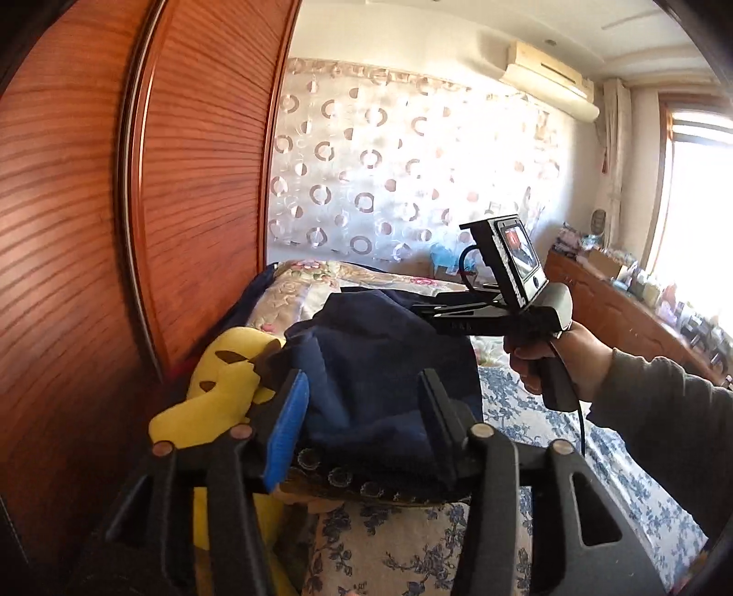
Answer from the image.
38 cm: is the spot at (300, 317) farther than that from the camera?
Yes.
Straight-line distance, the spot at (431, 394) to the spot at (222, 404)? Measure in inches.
It's about 11.6 in.
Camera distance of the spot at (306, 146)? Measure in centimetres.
171.1 cm or so.
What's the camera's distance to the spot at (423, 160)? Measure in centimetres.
It's roughly 173.6 cm from the lens.
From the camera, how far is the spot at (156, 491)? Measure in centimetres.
Its depth is about 4.5 cm.
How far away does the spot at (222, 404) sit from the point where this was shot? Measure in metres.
It's about 0.297 m away.
